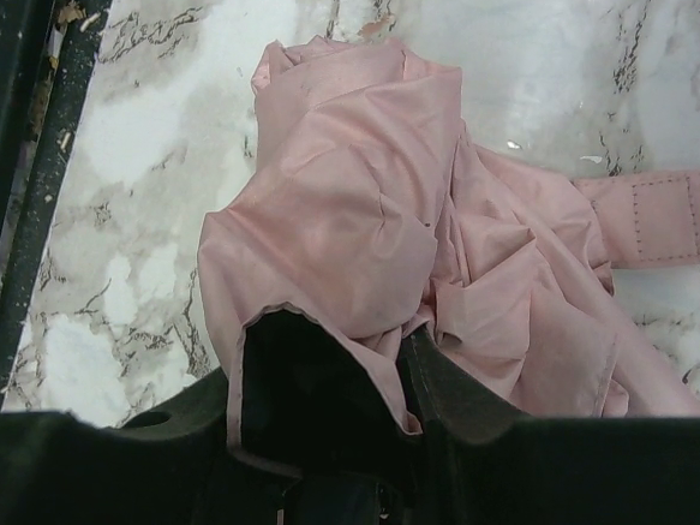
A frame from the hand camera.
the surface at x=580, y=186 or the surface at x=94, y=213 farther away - The surface at x=94, y=213.
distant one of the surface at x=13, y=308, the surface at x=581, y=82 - The surface at x=13, y=308.
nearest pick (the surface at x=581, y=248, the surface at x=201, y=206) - The surface at x=581, y=248.
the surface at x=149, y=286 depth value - 7.2 in.
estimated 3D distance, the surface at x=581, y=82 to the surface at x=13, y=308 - 9.5 in.
